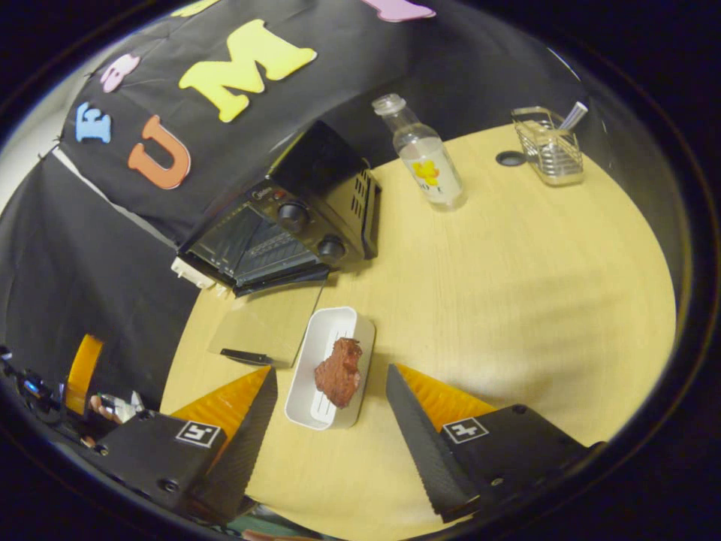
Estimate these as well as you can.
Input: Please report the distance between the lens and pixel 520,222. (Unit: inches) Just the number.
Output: 9.7
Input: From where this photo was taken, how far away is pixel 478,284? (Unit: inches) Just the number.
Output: 9.6
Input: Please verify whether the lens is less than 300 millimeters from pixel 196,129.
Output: No.
